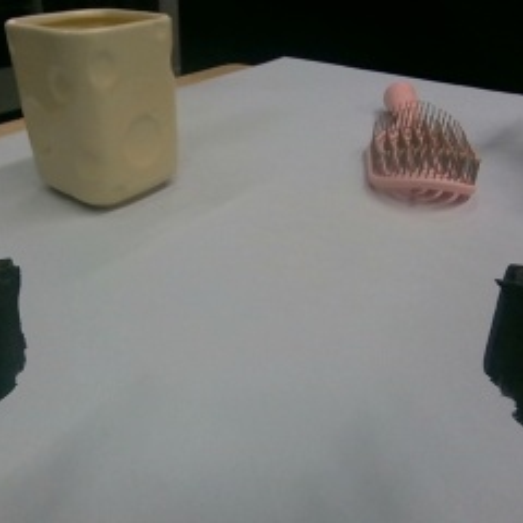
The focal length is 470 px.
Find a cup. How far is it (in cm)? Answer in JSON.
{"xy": [88, 53], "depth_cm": 25.5}
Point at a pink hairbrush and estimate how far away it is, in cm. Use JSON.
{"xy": [421, 160], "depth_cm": 32.8}
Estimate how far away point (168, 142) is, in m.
0.324
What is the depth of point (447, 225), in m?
0.299
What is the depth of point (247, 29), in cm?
141.3
